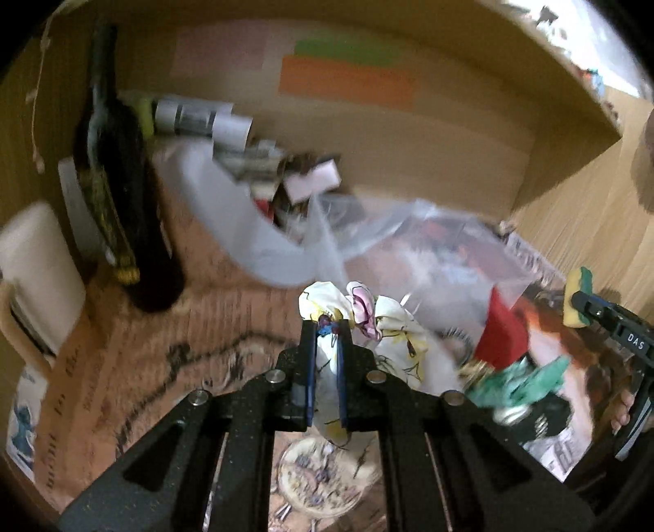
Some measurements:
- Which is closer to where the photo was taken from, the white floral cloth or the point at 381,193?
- The white floral cloth is nearer the lens.
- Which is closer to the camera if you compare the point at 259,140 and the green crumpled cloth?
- It's the green crumpled cloth.
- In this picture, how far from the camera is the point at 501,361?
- Around 15.3 centimeters.
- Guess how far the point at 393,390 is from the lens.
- Close to 7.0 centimeters.
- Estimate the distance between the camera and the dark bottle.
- Roughly 14.4 centimeters from the viewpoint.
